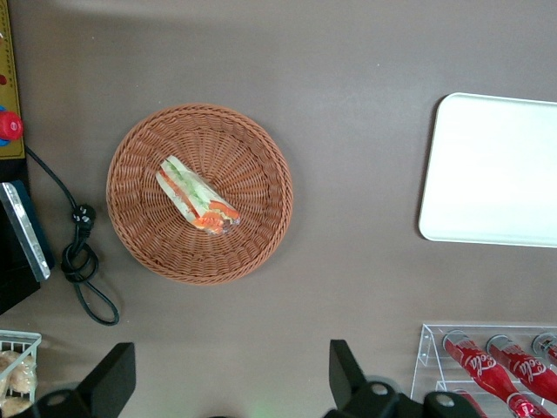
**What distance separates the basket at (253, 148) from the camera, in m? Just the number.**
0.559

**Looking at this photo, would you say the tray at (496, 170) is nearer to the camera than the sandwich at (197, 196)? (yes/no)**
no

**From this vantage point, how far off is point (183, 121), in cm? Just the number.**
53.2

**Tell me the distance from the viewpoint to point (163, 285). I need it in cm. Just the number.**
61.4

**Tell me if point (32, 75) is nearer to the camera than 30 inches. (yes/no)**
yes

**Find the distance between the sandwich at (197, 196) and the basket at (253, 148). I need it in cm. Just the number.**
13.6

